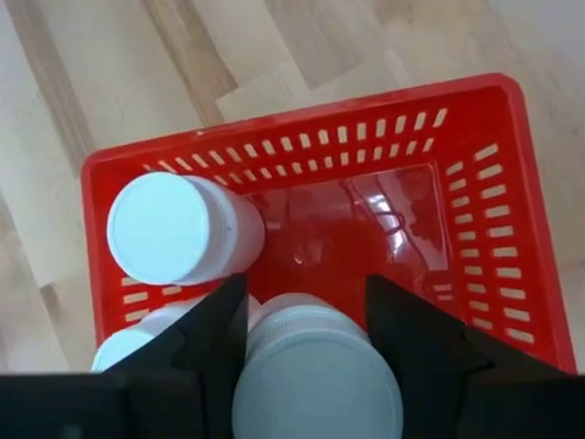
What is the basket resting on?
The basket is on a light wood-patterned surface.
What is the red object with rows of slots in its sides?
A basket
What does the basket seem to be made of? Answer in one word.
Plastic
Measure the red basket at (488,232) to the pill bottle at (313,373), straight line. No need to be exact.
0.11 metres
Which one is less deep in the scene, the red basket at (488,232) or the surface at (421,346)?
The surface at (421,346)
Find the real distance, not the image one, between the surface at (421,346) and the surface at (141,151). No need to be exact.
0.11 metres
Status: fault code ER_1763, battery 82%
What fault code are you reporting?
ER_1763
